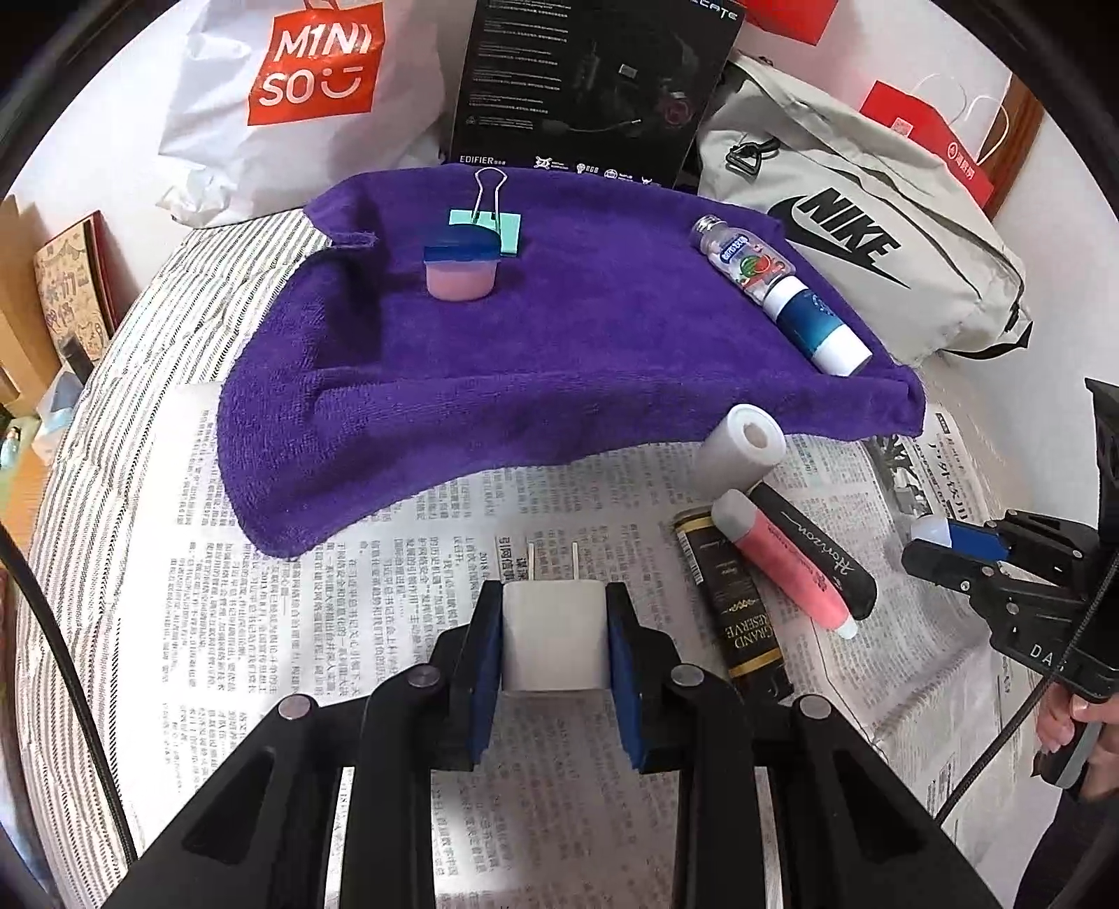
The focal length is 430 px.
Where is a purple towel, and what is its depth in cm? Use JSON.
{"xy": [367, 392], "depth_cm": 11.6}
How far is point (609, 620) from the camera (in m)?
0.102
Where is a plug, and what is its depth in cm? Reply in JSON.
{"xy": [557, 645], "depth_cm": 9.8}
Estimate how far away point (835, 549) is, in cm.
15.6
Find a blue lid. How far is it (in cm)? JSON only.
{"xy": [456, 241], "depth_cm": 16.7}
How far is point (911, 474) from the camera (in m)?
0.216
